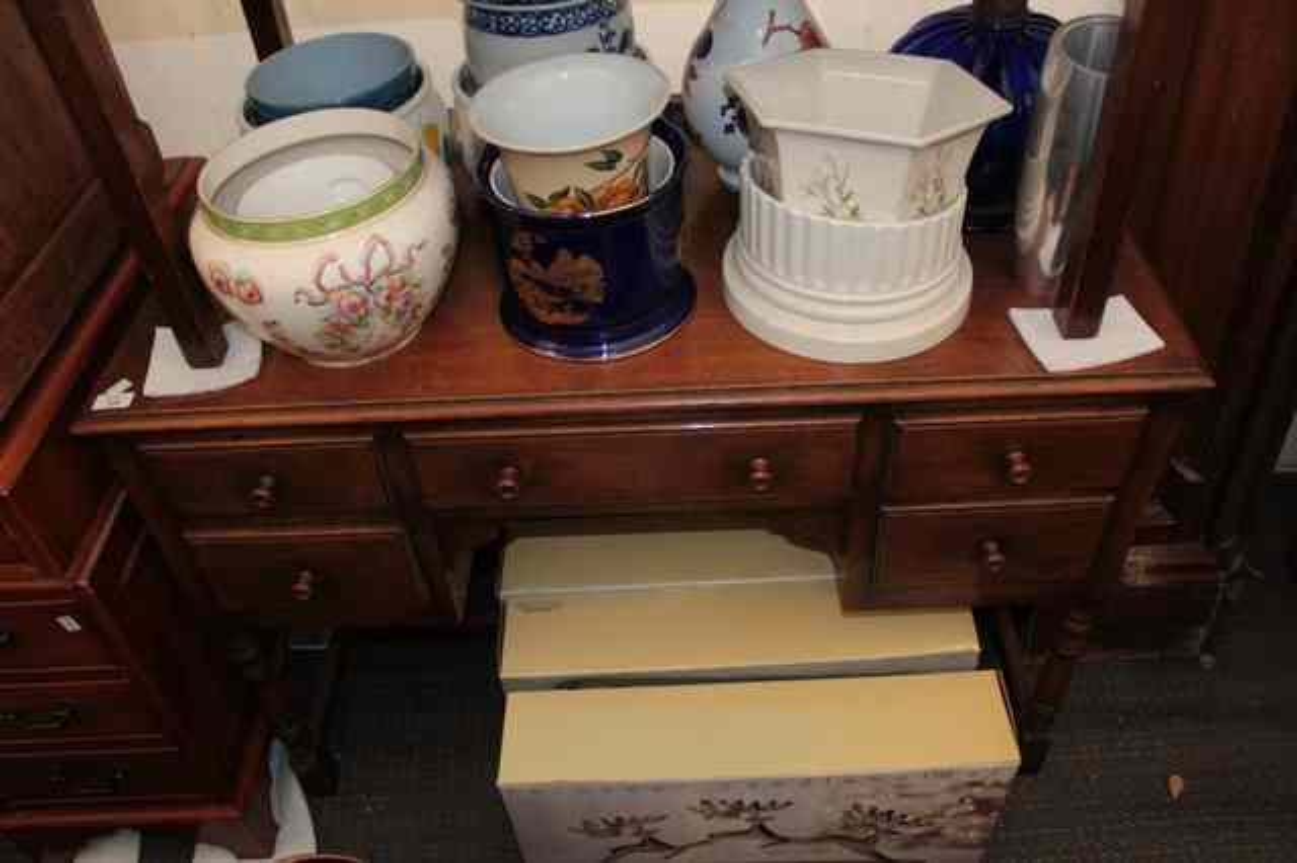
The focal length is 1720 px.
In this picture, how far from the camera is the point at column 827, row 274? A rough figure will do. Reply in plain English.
Depth: 157 cm.

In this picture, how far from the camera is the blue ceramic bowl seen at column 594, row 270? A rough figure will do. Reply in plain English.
Depth: 157 cm.

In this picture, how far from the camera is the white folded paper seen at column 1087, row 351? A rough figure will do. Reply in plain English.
Depth: 159 cm.

